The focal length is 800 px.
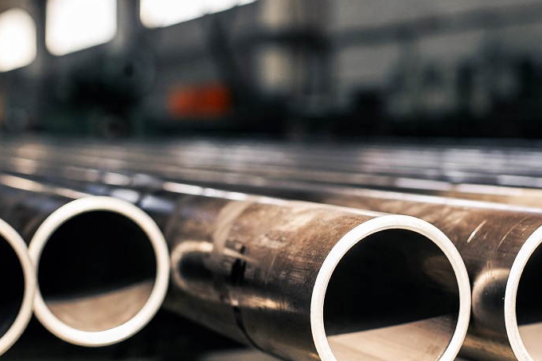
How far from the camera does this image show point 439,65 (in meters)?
8.14

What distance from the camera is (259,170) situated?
6.19 ft

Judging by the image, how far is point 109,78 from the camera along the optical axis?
5.60 meters

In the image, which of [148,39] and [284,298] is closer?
[284,298]

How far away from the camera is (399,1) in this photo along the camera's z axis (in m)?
8.58

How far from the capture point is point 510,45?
7.40m

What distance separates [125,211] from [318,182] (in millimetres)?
656

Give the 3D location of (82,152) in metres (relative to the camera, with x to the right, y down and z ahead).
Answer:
(-0.70, -0.11, 3.02)

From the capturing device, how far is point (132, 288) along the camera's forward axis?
97 centimetres

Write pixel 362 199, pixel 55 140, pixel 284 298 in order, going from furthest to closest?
pixel 55 140
pixel 362 199
pixel 284 298

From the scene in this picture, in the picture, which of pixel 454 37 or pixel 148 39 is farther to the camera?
pixel 148 39

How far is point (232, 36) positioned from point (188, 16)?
140 centimetres

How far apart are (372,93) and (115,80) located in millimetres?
3177

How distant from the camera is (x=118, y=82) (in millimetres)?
5614

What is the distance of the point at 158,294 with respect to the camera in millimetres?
831

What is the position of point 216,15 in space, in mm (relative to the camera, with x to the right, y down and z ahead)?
(-760, -2284, 11070)

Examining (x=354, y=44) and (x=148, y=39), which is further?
(x=148, y=39)

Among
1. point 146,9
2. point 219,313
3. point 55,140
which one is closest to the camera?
point 219,313

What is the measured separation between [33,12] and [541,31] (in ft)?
40.1

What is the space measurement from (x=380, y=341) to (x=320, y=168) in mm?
1180

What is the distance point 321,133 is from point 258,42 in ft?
10.7

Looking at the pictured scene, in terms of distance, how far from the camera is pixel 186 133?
8190 millimetres

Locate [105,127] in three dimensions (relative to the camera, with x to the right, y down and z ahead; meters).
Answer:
(-1.19, -0.39, 5.83)
